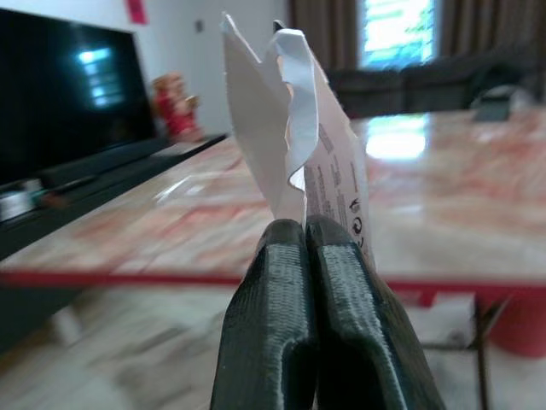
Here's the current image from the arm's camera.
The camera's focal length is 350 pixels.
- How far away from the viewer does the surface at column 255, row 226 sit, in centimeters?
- The z-distance from the camera to the surface at column 255, row 226 is 37.1 cm.
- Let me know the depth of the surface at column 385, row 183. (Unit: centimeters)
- The distance from the camera to the surface at column 385, row 183 is 45.3 cm.
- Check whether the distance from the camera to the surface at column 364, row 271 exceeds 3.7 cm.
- Yes
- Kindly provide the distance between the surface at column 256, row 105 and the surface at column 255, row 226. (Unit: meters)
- The distance of the surface at column 256, row 105 from the surface at column 255, row 226 is about 0.248 m.
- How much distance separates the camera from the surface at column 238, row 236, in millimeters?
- The camera sees the surface at column 238, row 236 at a depth of 353 mm.
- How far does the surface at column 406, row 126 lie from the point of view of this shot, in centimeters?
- Relative to the camera, the surface at column 406, row 126 sits at a depth of 84.1 cm.
